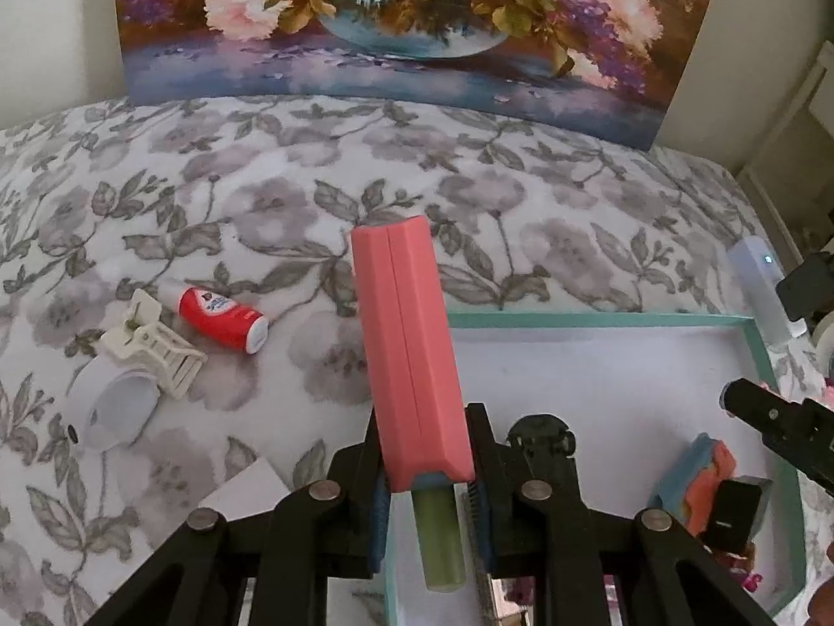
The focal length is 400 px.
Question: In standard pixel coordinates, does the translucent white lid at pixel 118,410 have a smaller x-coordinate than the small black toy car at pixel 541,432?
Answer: yes

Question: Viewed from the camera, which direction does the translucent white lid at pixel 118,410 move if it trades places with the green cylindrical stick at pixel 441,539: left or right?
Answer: right

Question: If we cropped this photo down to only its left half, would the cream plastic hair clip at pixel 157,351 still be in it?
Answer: yes

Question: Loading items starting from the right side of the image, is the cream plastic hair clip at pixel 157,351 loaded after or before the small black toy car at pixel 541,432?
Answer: after

